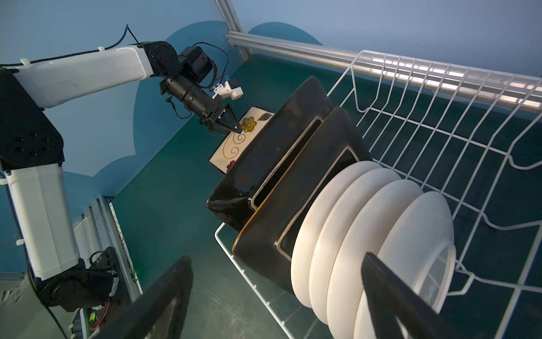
Q: How far ahead of your fingertips is the dish rack at x=447, y=136, counting only the way the gripper faces in inches? Reply in plain English.
A: The dish rack at x=447, y=136 is 11.1 in ahead.
Q: how far left-right is the dish rack at x=447, y=136 relative to the hand
I need it in inches. Reply in plain English.
A: Close to 13.1 in right.
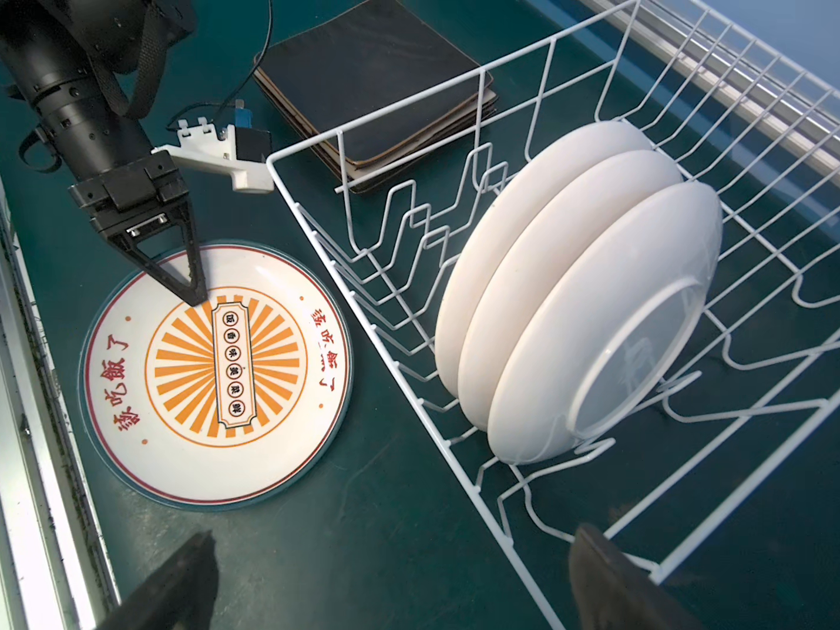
Q: How far ahead of your fingertips is the round plate at x=215, y=388, counting only the way the gripper faces in inches? Reply in plain English.
A: The round plate at x=215, y=388 is 8.5 in ahead.
Q: how far left-right is the round plate at x=215, y=388 relative to the hand
I need it in inches. Reply in plain English.
A: Close to 5.7 in left.
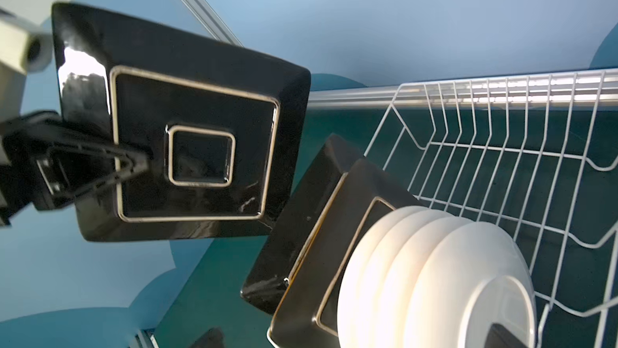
Q: How far ahead of your fingertips is the black-backed square plate at x=195, y=99, counting only the way the gripper faces in inches? Reply in plain English.
A: The black-backed square plate at x=195, y=99 is 8.2 in ahead.
Q: how far left-right is the black-backed square plate at x=195, y=99 relative to the hand
I need it in inches. Reply in plain English.
A: Close to 6.0 in left.
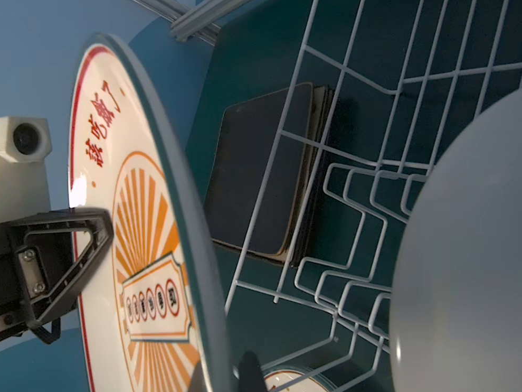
Q: How far ahead of your fingertips is the round plate at x=152, y=300, counting only the way the gripper faces in inches? Reply in plain English.
A: The round plate at x=152, y=300 is 2.2 in ahead.
Q: how far left-right is the round plate at x=152, y=300 relative to the hand
I need it in inches. Reply in plain English.
A: Close to 1.1 in left.
